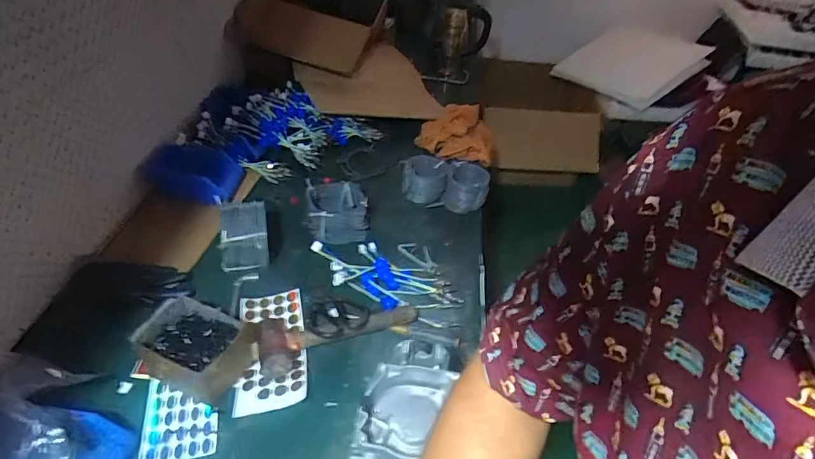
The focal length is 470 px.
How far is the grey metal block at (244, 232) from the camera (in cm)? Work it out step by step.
Endpoints: (244, 202), (244, 270)
Real size ~ 13.0 cm
Apparent size = 270 - 202 = 68 px
Depth = focal length * real size / apparent size = 470 * 13.0 / 68 = 89.9 cm
